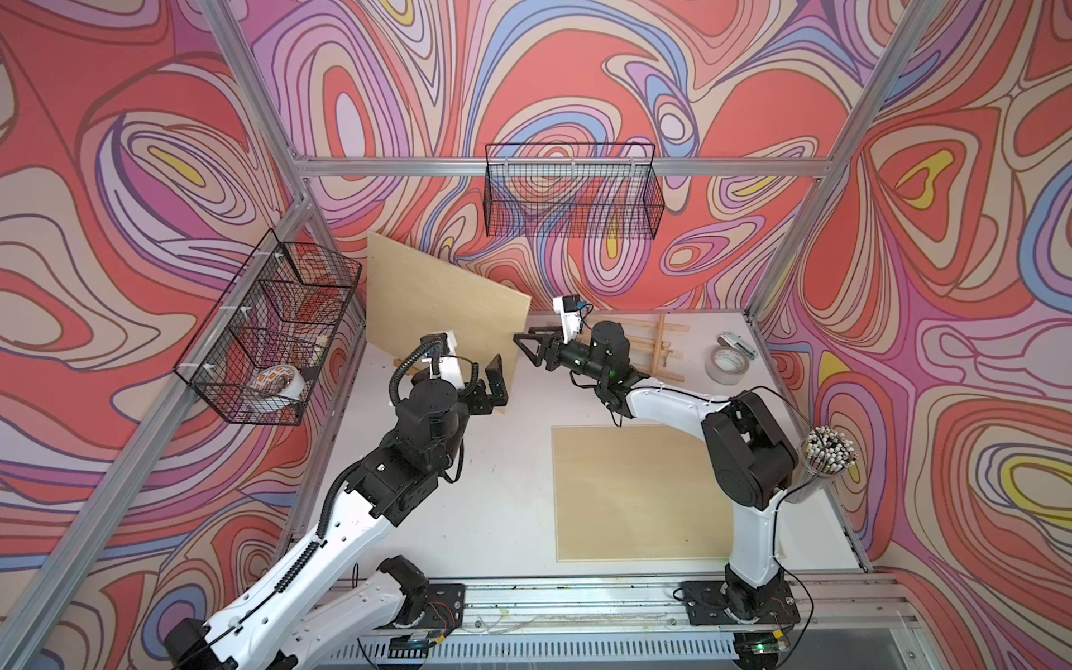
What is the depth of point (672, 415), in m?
0.62
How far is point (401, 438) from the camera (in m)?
0.51
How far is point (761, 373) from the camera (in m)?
1.09
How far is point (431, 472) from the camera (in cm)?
50.6
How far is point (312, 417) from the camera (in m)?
1.01
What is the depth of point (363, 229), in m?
1.04
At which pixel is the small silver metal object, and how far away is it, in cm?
(730, 339), 113.1 cm
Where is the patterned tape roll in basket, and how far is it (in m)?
(287, 381), 0.726 m
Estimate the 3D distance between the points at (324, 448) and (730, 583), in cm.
90.2
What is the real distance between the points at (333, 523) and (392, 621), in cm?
29.1
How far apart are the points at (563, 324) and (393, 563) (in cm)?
50.1
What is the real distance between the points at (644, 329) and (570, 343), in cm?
45.1
